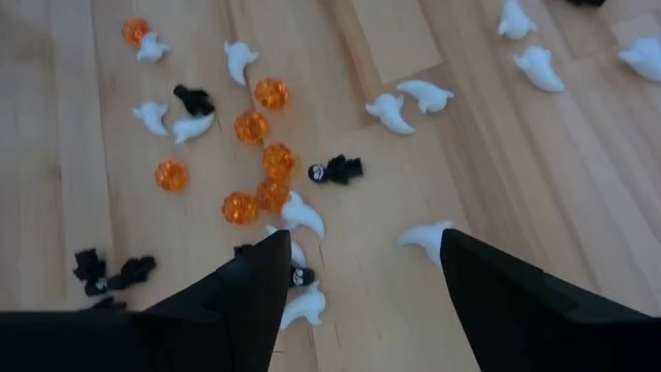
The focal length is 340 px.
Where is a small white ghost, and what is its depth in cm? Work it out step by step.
Pixel: (533, 62)
Endpoints: (529, 47), (545, 90)
Span in pixels = sqrt((545 - 529)^2 + (90 - 47)^2) = 46 px
Physical span: about 2.8 cm
Distance = focal length * physical span / span in pixels = 340 * 2.8 / 46 = 20.7 cm
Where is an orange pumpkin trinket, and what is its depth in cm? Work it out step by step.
Pixel: (272, 92)
Endpoints: (256, 90), (287, 96)
Span in pixels = sqrt((287 - 256)^2 + (96 - 90)^2) = 32 px
Physical span: about 2.3 cm
Distance = focal length * physical span / span in pixels = 340 * 2.3 / 32 = 24.4 cm
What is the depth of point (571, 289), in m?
0.07
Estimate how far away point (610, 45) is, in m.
0.20
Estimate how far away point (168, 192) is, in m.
0.25
